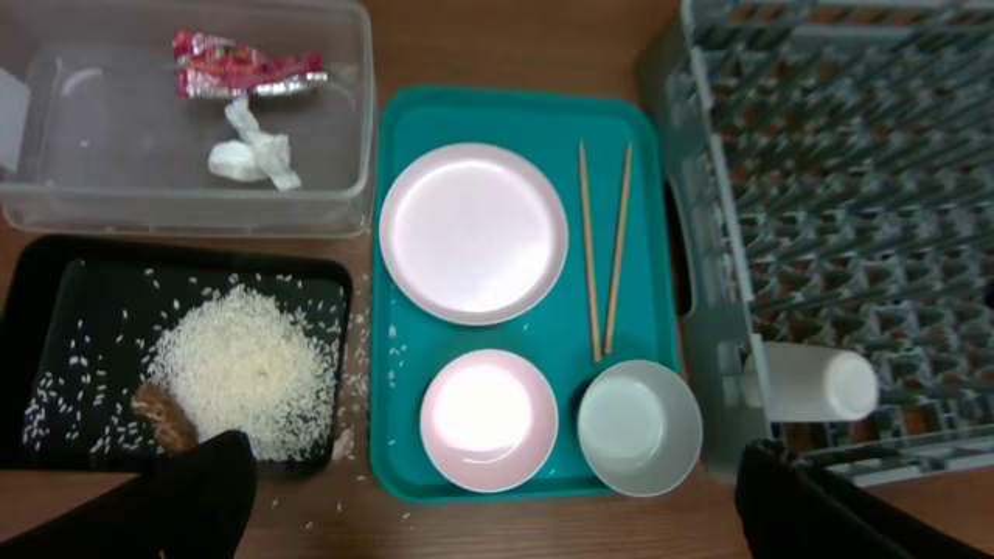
The small white bowl seen at <640, 426> is roughly 4 inches across.
Between the pale round bowl seen at <488, 406> and the chopstick seen at <626, 180>, the distance is 11 inches.
The true width of the plate seen at <474, 238> is 7 inches.
Between the plate seen at <474, 238> and the small white cup seen at <823, 379>, the nearer to the camera turns out to be the small white cup.
